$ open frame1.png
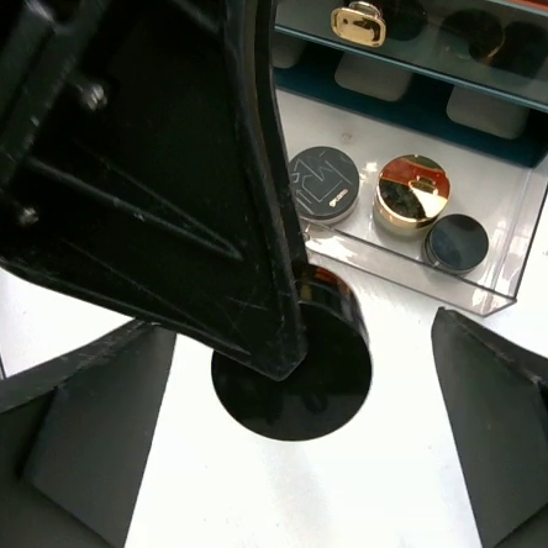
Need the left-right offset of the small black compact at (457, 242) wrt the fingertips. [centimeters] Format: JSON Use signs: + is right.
{"right_cm": 11.7}
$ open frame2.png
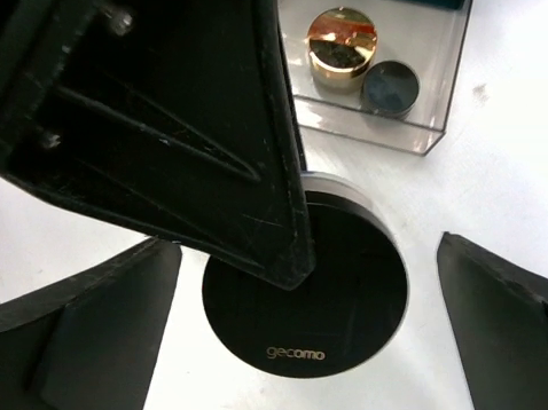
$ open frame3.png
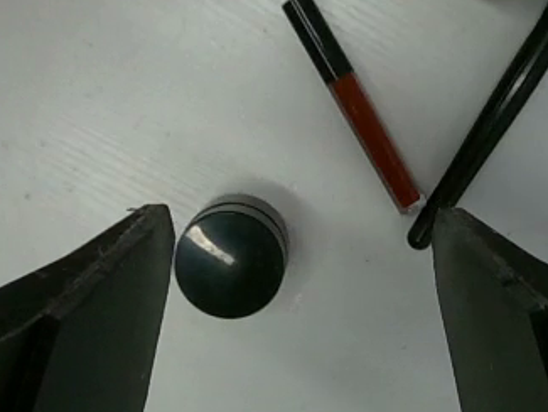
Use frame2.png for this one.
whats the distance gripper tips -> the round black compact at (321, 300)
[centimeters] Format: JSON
{"result_cm": 2.0}
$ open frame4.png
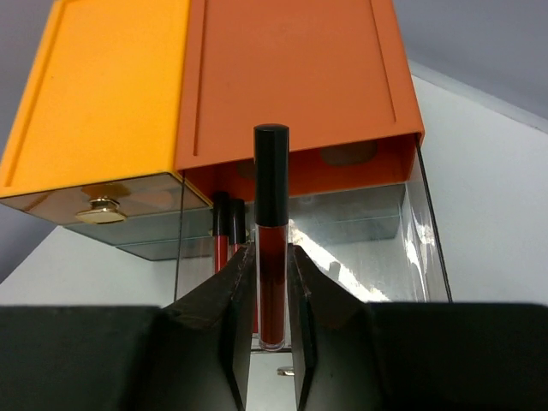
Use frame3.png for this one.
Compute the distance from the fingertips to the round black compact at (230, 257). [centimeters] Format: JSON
{"result_cm": 12.0}
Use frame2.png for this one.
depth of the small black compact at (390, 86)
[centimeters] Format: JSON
{"result_cm": 35.8}
